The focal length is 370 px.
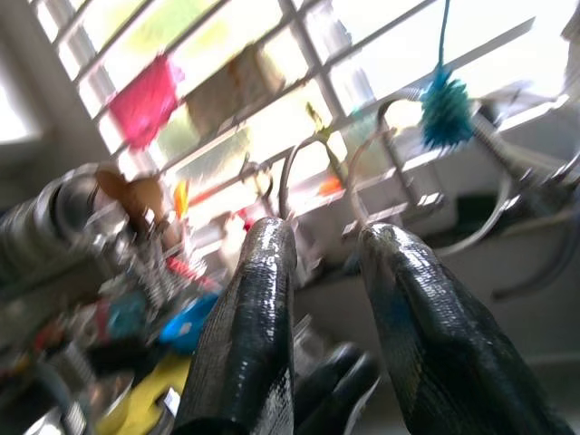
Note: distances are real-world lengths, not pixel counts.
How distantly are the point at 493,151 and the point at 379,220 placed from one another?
9.46 inches

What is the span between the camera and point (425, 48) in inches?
24.53

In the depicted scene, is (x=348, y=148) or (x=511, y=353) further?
(x=348, y=148)

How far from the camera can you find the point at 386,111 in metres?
0.570

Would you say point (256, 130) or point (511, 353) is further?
point (256, 130)

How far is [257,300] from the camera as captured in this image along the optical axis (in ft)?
0.212

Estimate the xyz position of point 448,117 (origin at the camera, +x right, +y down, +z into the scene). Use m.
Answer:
(0.179, -0.108, 0.407)

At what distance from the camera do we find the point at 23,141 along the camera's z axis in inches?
35.39

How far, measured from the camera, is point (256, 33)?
0.697 metres

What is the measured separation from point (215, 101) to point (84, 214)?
1.238ft

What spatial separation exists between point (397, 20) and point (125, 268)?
690 millimetres

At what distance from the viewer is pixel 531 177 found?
39.3cm

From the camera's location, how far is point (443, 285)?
6.5 centimetres

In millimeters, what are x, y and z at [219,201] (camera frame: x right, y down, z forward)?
(-162, -27, 837)

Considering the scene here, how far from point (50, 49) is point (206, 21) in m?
0.453

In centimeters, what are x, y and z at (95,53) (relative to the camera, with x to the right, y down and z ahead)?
(-46.4, -38.1, 85.9)

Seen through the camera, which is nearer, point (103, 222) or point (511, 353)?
point (511, 353)

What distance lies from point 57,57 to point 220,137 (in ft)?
1.618

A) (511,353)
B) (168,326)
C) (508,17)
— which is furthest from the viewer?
(168,326)

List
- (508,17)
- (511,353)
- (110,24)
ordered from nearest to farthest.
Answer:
(511,353) < (508,17) < (110,24)

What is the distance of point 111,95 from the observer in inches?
34.53

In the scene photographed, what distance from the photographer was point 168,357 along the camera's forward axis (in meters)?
0.668

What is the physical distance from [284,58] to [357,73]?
0.477 feet
